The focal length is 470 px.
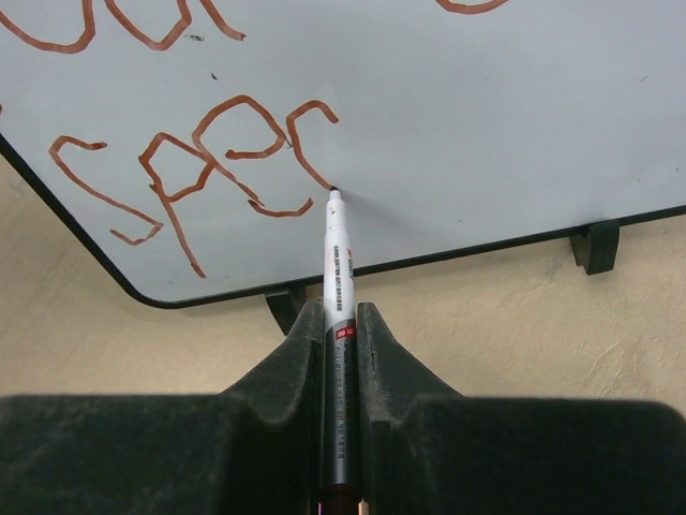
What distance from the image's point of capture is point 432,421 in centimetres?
3.7

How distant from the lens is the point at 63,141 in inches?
7.11

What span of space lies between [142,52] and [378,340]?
0.416ft

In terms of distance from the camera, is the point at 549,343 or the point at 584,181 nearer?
the point at 584,181

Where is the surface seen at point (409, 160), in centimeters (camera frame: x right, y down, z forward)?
(2.8, -4.0, 19.2)

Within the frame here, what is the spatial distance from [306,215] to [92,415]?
0.180 m

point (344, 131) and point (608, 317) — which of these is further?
point (608, 317)

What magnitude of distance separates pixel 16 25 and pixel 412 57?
129mm

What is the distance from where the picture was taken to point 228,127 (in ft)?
0.587

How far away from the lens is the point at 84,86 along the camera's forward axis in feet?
0.543

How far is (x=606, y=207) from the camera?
21.3 centimetres

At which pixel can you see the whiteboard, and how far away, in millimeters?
[527, 107], 176 millimeters

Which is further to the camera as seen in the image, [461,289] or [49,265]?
[49,265]

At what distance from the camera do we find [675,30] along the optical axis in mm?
157

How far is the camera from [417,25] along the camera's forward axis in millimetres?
154

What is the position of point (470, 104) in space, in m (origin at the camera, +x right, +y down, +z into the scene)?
(0.048, -0.057, 0.175)

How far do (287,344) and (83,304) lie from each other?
0.233 metres

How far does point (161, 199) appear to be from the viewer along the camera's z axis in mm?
202
